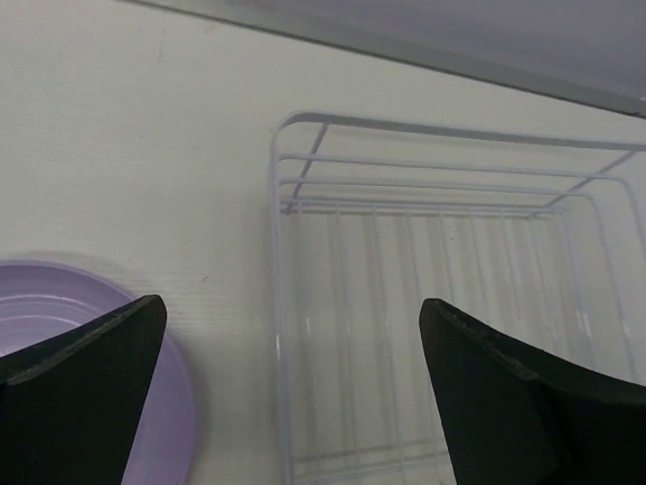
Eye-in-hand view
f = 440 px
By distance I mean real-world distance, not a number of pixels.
Point <353, 39> and point <386, 110> sit about 8.0 cm from each other.
The distance separating point <24, 119> and point <212, 64> is roughly 13.9 cm.
The camera is separated from point <28, 48> by 30.0 cm.
Relative to the camera, point <561, 343> sits at a depth of 38.6 cm.
Seen from the camera, point <212, 64> lies at a depth of 34.2 cm.
